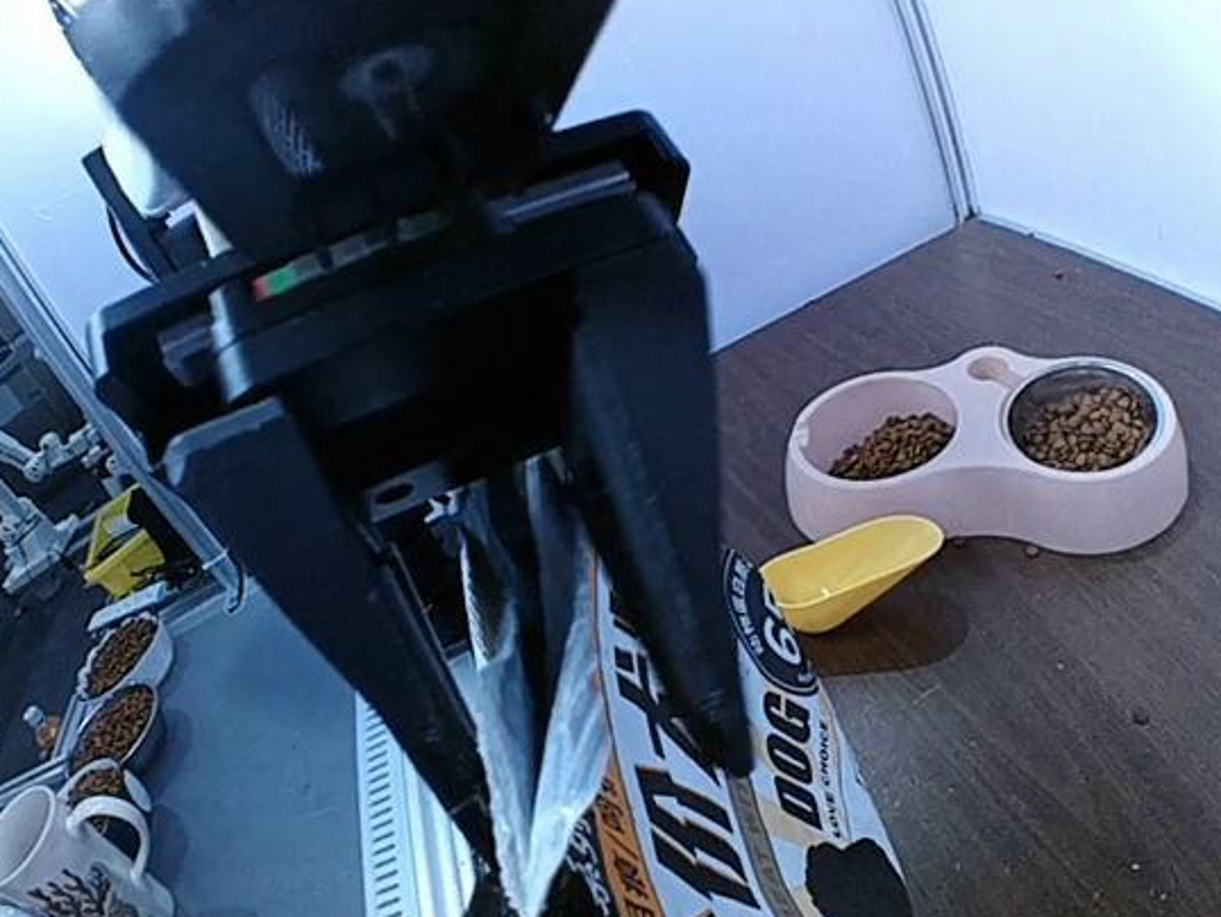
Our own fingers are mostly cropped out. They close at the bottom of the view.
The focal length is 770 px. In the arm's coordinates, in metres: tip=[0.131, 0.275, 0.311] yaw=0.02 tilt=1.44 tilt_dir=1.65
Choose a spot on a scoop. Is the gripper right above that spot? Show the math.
Scoop: pixel (852, 570)
Going straight down, the gripper lands: below the image
Offset right in the image: about 0.105 m
Offset up in the image: about 0.298 m
Image right, in the arm's axes = (cos(yaw), sin(yaw)) = (cos(0.02), sin(0.02)) = (1.000, 0.020)
Image up, in the arm's axes = (-sin(yaw), cos(yaw)) = (-0.020, 1.000)
Move = offset right * image right + offset up * image up = 0.105 * (1.000, 0.020) + 0.298 * (-0.020, 1.000) = (0.099, 0.300) m
New position = tip + move = (0.131, 0.275) + (0.099, 0.300) = (0.230, 0.575) m
Length of the move = sqrt(0.099^2 + 0.300^2) = 0.316 m
Lined up (within 0.02 m)? 0.316 >= 0.02, so no
